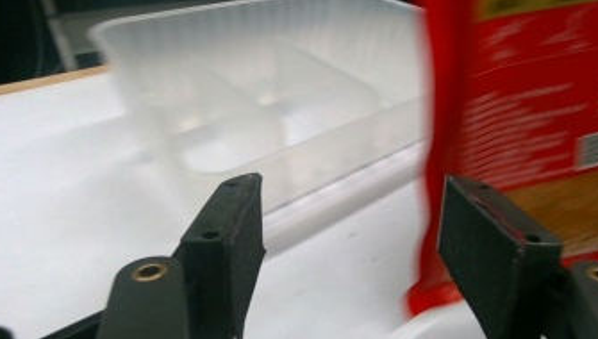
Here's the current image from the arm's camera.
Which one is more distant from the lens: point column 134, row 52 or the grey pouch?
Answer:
I don't see any grey pouch in this image.
Range to the red pouch? Round it.
Answer:
~5 inches.
In this image, which is closer: point column 568, row 191 or point column 393, row 239?
Answer:
Point column 568, row 191.
